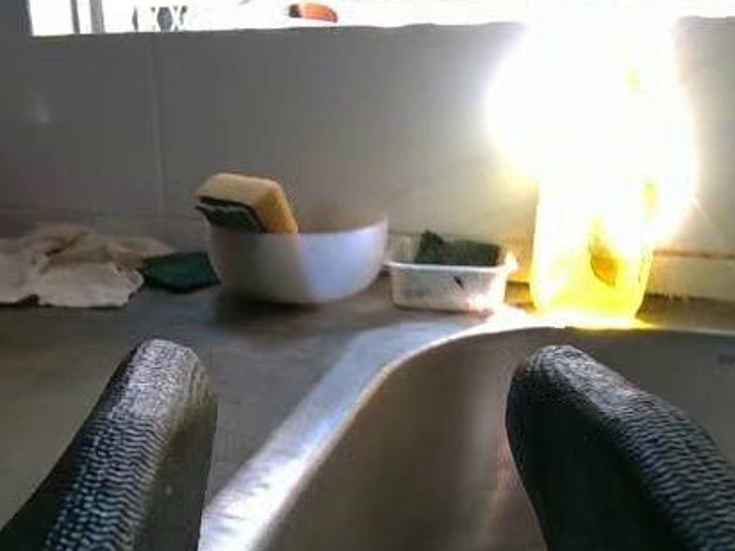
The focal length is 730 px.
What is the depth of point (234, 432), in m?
0.339
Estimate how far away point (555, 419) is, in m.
0.090
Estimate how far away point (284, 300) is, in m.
0.509
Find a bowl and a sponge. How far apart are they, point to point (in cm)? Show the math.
Bowl: pixel (323, 266), depth: about 49.4 cm
Sponge: pixel (236, 202), depth: about 48.5 cm
Difference across the image: about 7.2 cm
Depth difference = 49.4 - 48.5 = 0.9 cm
Distance = sqrt(difference across the image^2 + depth difference^2) = sqrt(7.2^2 + 0.9^2) = 7.3 cm
